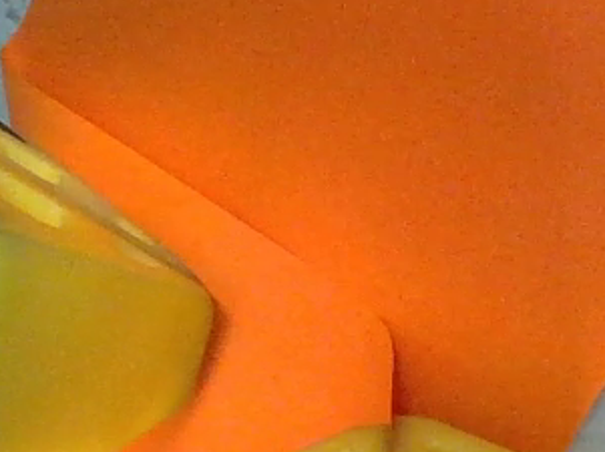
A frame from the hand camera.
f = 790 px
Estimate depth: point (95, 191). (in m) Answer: 0.112 m.
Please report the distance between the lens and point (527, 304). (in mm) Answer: 88 mm.
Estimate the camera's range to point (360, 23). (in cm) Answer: 9.5 cm.
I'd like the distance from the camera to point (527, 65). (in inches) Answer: 3.4 in.
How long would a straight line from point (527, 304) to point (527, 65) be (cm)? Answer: 2.7 cm.
